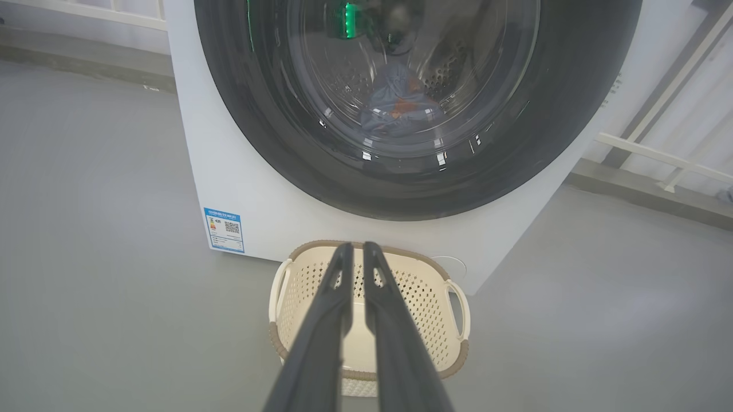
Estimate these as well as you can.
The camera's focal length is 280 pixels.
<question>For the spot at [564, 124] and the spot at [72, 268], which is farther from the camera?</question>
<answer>The spot at [72, 268]</answer>
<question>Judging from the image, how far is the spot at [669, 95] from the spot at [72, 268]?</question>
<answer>84.0 in</answer>
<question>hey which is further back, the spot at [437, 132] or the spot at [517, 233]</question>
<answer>The spot at [517, 233]</answer>
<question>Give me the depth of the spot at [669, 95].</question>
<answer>46.4 in</answer>
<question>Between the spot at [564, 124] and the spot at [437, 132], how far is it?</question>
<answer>6.7 in</answer>
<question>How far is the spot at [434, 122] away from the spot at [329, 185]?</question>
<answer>7.6 in</answer>
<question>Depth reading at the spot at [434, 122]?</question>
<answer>17.3 in</answer>
